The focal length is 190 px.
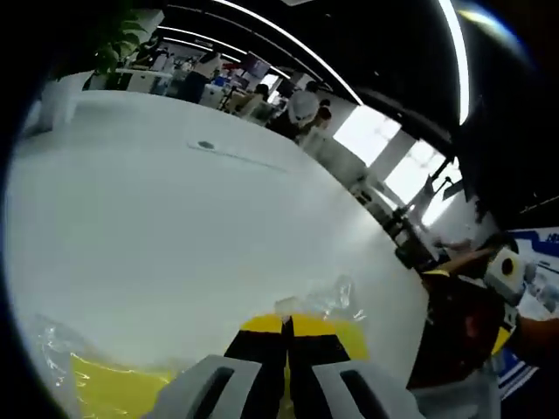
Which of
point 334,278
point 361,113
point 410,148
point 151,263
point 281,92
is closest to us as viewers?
point 151,263

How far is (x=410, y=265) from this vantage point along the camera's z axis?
553mm

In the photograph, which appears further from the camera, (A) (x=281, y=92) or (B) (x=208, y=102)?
(A) (x=281, y=92)

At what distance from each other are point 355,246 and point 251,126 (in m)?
0.731

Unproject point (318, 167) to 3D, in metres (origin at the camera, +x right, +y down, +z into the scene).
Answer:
(0.143, -0.282, 0.851)

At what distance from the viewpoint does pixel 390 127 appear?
3.477 meters

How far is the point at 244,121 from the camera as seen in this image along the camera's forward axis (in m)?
0.801

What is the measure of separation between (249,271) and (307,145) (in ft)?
3.600

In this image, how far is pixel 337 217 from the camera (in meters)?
0.474

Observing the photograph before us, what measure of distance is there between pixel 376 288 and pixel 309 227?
0.181 m

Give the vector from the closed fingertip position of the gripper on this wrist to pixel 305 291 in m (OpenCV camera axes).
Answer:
(0.023, 0.030, 0.091)

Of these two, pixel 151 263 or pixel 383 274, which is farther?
pixel 383 274

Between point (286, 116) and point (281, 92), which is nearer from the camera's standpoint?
point (286, 116)

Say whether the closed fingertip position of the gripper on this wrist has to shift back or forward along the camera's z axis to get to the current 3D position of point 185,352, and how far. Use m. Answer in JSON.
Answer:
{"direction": "back", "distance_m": 0.028}

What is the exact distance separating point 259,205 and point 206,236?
5.09 inches

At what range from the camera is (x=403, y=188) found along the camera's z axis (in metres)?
3.408

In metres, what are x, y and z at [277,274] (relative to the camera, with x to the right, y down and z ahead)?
(-0.013, 0.057, 0.212)

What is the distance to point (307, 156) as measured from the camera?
904mm

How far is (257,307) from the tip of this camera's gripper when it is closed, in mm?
56

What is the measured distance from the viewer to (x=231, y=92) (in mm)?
2267

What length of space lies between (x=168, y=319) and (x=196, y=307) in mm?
28

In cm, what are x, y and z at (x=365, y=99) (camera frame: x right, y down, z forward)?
(200.7, -331.5, 369.1)

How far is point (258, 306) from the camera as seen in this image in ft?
0.545

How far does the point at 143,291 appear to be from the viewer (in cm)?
10.8

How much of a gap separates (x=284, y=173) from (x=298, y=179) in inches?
1.98

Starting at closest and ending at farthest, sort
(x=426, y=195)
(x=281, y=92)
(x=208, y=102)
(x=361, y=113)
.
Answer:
(x=426, y=195), (x=208, y=102), (x=281, y=92), (x=361, y=113)

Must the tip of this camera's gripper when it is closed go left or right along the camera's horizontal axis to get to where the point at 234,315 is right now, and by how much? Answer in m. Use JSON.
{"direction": "left", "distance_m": 0.045}
